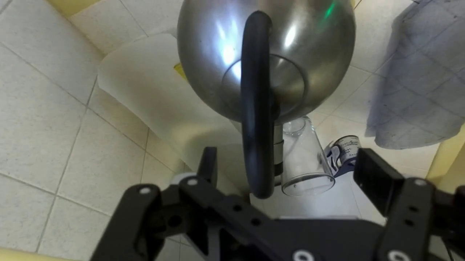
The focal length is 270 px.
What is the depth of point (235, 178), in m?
0.680
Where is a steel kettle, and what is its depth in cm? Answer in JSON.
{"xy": [265, 49], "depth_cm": 16.1}
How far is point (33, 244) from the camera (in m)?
0.218
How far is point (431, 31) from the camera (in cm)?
32.2
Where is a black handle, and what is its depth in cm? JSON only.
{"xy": [257, 99], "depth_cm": 15.1}
